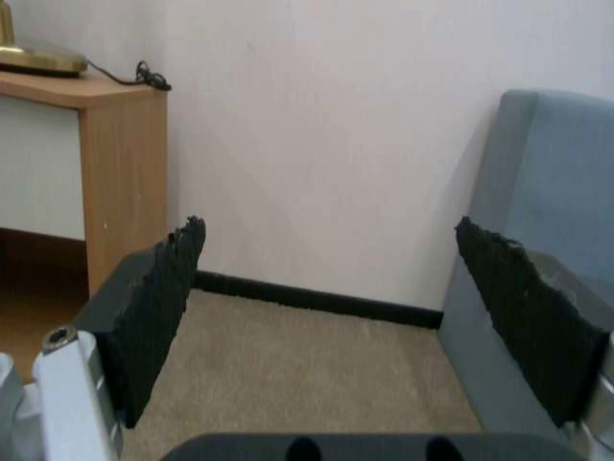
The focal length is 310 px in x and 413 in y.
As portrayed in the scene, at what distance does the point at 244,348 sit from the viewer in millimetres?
777

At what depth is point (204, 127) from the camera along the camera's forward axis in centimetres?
81.8

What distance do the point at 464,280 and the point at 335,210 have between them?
0.385 meters

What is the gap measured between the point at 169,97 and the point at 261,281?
1.470 ft

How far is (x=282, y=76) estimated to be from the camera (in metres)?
0.798

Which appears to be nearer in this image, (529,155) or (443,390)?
(529,155)

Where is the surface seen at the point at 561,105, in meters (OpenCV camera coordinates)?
(0.506, -0.188, 0.616)

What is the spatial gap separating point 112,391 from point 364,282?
2.956ft

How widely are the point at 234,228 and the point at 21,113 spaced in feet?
1.698

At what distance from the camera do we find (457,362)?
84.7cm

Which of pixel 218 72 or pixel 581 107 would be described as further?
pixel 218 72

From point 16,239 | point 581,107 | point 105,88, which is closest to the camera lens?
point 105,88

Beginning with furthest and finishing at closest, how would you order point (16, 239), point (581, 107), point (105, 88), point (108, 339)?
point (16, 239)
point (581, 107)
point (105, 88)
point (108, 339)

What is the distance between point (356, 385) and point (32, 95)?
0.715 metres

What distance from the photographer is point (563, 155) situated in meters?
0.630

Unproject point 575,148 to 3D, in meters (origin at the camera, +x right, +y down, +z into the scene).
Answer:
(0.541, -0.127, 0.627)

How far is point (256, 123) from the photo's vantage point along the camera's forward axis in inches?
32.37

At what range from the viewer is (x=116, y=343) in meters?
0.072

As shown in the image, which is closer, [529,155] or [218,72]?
[529,155]

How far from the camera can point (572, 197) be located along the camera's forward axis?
64.7cm

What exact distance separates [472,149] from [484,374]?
17.49 inches

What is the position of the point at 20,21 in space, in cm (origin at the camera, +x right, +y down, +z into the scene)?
(-68.6, -37.6, 74.3)

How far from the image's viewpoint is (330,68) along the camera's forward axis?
0.798 metres
